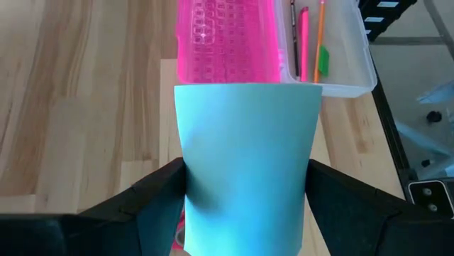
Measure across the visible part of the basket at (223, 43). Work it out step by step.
Actual size ≈ 14.4 cm
Edges: (177, 42), (277, 40)
Size in the image = √((277 − 177)² + (42 − 40)²) = 100 px
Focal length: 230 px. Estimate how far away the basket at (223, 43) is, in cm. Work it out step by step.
Depth = focal length × actual size / size in the image = 230 × 14.4 / 100 = 33.1 cm
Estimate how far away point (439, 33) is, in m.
1.59
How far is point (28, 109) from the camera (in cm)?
28.5
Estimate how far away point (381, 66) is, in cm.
142.3
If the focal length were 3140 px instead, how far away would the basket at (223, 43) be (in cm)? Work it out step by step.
Depth = focal length × actual size / size in the image = 3140 × 14.4 / 100 = 452.2 cm
